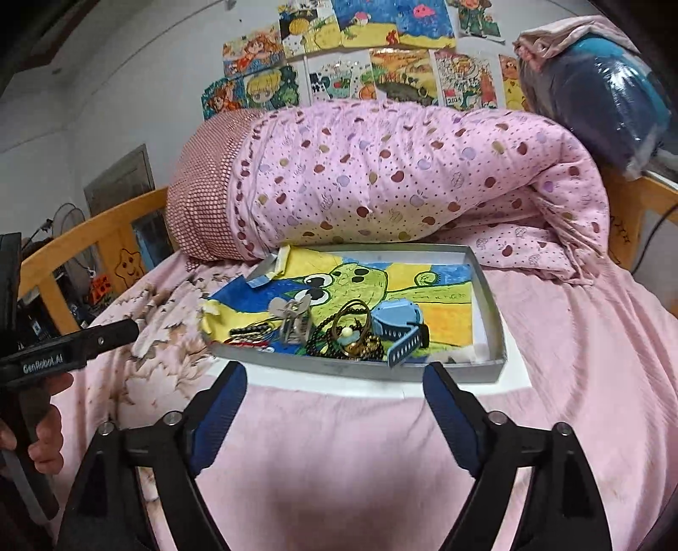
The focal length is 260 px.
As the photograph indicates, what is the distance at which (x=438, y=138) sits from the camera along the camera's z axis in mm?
310

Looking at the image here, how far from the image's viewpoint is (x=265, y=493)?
0.520 ft

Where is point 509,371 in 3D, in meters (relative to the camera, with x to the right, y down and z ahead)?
(0.182, 0.079, 0.218)

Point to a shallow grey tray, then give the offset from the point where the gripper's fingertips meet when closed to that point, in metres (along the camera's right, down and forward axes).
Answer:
[492,314], offset (0.182, -0.014, 0.133)

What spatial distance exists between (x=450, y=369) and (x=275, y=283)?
12.61 inches

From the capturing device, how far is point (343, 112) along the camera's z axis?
42.5 cm

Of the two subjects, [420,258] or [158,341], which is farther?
[420,258]

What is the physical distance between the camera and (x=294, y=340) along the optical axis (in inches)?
12.30

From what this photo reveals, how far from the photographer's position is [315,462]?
0.601 ft

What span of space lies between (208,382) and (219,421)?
229 mm

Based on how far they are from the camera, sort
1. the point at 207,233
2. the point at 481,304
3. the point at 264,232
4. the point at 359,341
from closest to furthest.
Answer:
the point at 359,341 → the point at 481,304 → the point at 264,232 → the point at 207,233

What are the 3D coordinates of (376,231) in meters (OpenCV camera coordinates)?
(0.068, -0.102, 0.405)

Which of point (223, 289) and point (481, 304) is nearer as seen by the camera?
point (481, 304)

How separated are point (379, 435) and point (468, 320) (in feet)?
0.602

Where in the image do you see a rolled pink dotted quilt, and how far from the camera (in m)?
[403, 182], 0.333 m

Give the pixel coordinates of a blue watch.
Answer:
(398, 322)

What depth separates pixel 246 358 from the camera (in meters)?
0.286

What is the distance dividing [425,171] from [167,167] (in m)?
1.420

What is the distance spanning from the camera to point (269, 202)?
0.416 meters

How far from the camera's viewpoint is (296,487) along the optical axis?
16.4 cm
